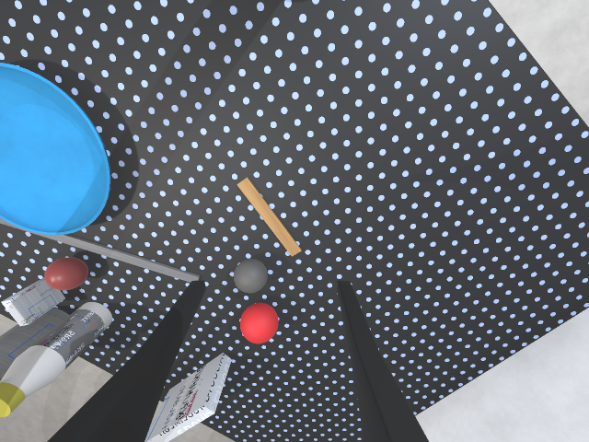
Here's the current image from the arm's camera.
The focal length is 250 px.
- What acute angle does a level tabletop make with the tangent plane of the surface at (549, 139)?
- 0°.
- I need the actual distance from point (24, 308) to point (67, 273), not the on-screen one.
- 7.0 cm.
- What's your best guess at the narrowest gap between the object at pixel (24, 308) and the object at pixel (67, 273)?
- 3.0 cm.
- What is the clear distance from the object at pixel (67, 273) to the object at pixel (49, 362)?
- 3.8 cm.
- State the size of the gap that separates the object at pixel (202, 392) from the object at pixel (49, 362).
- 13.9 cm.
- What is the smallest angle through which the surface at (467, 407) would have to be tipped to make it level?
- 90°.
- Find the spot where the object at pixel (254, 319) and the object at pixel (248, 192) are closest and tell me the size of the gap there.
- 7.1 cm.
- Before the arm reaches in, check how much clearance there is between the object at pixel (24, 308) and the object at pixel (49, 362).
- 2.2 cm.
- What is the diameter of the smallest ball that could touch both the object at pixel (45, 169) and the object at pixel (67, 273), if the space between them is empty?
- 3.3 cm.
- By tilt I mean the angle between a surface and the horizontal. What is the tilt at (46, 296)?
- 90°.
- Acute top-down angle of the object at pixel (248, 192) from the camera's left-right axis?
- 55°.
